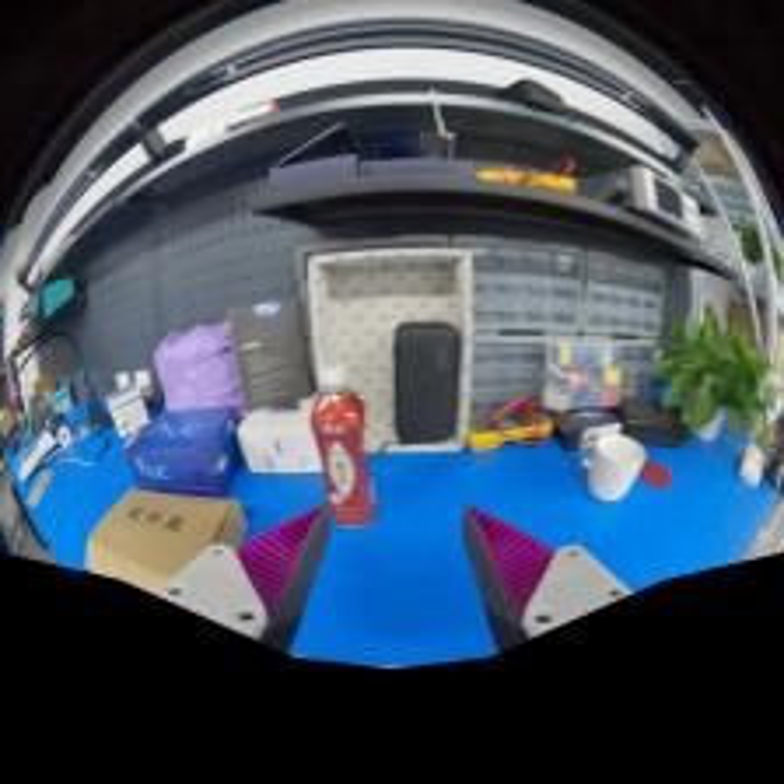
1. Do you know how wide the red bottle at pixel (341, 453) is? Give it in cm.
4.5
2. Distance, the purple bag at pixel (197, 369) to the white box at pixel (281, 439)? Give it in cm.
23.9
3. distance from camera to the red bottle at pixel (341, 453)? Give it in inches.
13.2
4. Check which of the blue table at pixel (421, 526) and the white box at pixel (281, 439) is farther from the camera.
white box
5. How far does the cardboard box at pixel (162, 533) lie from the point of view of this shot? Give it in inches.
10.4
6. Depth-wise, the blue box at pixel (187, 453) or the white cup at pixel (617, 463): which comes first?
white cup
